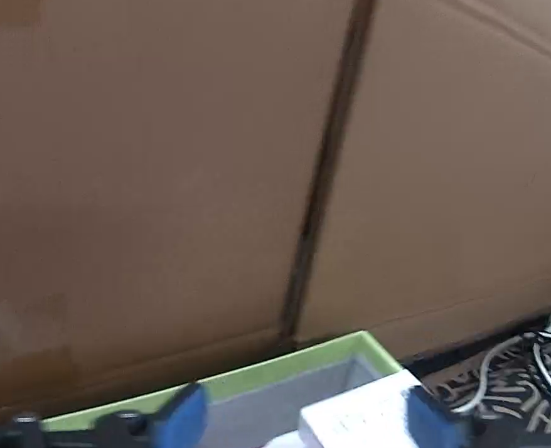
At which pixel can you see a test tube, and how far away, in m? Not in the image.
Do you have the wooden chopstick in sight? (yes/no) No.
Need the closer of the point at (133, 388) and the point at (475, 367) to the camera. point at (133, 388)
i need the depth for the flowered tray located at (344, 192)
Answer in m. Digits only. Not visible.
